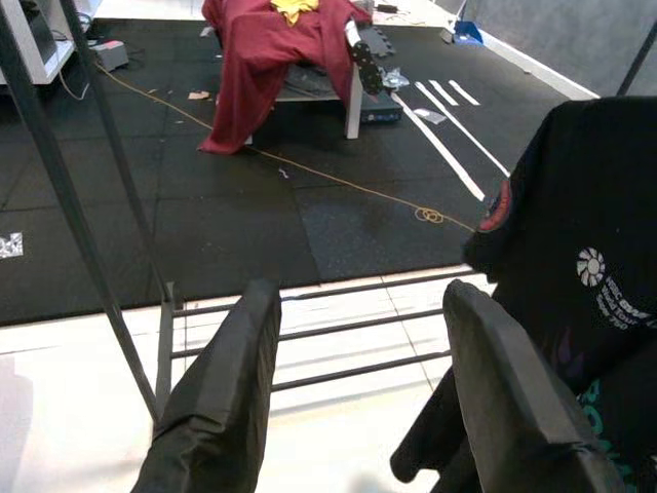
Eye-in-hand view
How far off is the spot at pixel x=437, y=118 from the spot at pixel x=448, y=163 in cm? Just the number.
38.2

Checking: how far is the spot at pixel x=78, y=324 from the spot at pixel x=594, y=247 in cm? Just the number.
104.5

9 centimeters — is the spot at pixel x=527, y=365 closer than that to the camera?
Yes.

